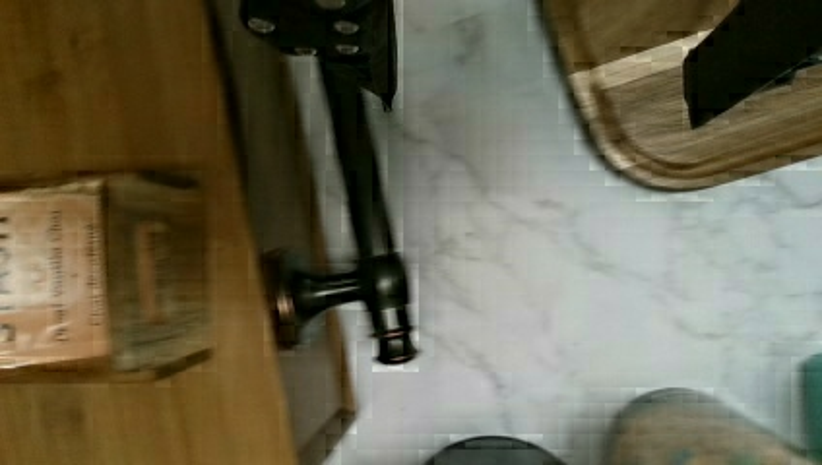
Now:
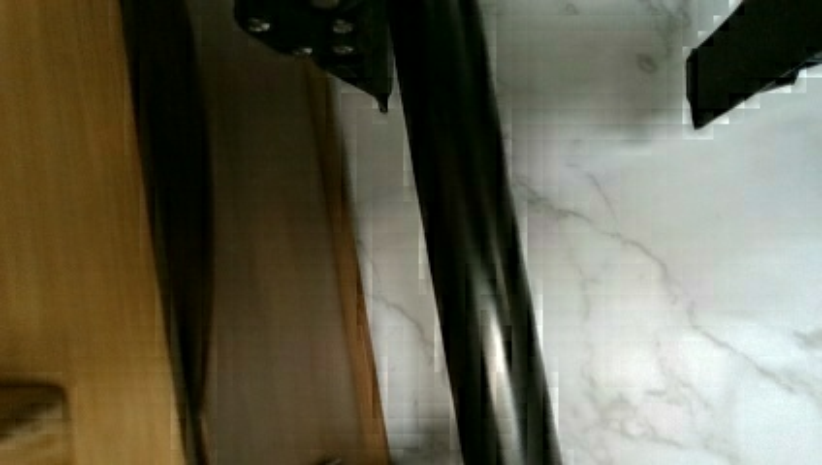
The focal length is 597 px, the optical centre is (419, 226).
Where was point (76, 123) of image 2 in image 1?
[201, 89]
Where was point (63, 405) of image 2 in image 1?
[200, 189]
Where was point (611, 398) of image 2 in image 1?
[445, 237]
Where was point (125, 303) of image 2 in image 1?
[221, 153]
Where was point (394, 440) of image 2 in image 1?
[332, 265]
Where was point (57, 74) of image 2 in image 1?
[193, 72]
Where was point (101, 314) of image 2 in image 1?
[213, 157]
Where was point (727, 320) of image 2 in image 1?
[503, 195]
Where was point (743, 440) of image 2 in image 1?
[511, 256]
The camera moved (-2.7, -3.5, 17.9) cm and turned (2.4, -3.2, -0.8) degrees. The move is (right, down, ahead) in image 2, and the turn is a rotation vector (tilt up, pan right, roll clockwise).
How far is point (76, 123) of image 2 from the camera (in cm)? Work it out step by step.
Match in image 1: (201, 89)
Lens distortion: small
With the camera's turn undone = (201, 89) rotated by (-2.4, 3.2, 0.8) degrees = (241, 115)
Shift in x = 241 − 76 = 165 px
Pixels from centre = 241 − 419 = -178 px
Depth = (focal length × move right − pixels from centre × move ahead) ÷ shift = (597 × (-2.7) − (-178) × 17.9) ÷ 165 = (-1611.9 − (-3186.2)) ÷ 165 = 1574.3 ÷ 165 = 9.5 cm
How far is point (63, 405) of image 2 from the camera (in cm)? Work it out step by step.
Match in image 1: (200, 189)
Lens distortion: small
With the camera's turn undone = (200, 189) rotated by (-2.4, 3.2, 0.8) degrees = (238, 212)
Shift in y = 212 − 405 = -193 px
Pixels from centre = 212 − 226 = -14 px
Depth = (focal length × move down − pixels from centre × move ahead) ÷ shift = (597 × (-3.5) − (-14) × 17.9) ÷ (-193) = (-2089.5 − (-250.6)) ÷ (-193) = -1838.9 ÷ (-193) = 9.5 cm
